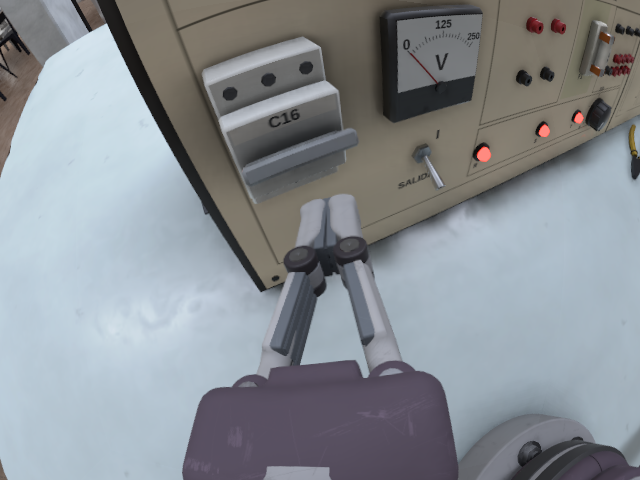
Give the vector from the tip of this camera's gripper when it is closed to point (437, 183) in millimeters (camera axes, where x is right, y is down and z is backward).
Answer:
(84, -39, -91)

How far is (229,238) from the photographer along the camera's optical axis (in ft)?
0.73

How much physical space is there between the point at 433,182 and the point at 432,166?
12 millimetres

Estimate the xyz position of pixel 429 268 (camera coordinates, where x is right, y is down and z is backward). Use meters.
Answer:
(0.110, 0.029, -0.297)

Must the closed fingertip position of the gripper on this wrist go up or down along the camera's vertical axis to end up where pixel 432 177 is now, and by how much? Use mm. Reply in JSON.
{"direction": "up", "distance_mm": 44}

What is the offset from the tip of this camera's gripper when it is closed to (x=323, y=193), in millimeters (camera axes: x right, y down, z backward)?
(-2, -30, -94)

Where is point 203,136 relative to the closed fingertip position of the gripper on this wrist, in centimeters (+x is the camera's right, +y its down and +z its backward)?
(-6.7, -5.2, -2.3)

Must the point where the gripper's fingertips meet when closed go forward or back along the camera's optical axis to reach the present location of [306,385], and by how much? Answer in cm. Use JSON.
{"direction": "back", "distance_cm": 7.1}

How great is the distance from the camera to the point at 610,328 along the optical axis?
255 mm

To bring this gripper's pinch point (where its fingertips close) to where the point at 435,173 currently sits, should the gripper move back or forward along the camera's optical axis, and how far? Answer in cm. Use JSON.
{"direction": "forward", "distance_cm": 9.2}

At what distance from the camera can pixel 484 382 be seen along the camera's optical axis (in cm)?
25.2

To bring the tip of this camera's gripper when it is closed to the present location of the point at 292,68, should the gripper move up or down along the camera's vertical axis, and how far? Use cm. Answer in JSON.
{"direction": "up", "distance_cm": 7.2}

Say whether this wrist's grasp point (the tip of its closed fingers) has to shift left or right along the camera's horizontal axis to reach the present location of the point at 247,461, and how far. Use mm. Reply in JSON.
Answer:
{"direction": "left", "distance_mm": 18}

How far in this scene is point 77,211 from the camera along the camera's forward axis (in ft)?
1.12

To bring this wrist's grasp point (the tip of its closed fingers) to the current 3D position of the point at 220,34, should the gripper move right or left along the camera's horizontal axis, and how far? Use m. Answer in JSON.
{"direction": "left", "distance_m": 0.050}

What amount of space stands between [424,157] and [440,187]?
0.03 m

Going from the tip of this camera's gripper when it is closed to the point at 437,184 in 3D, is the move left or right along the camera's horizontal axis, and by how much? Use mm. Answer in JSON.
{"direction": "right", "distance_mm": 84}

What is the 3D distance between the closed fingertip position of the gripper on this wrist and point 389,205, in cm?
15.0

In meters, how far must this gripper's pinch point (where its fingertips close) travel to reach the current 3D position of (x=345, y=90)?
0.09
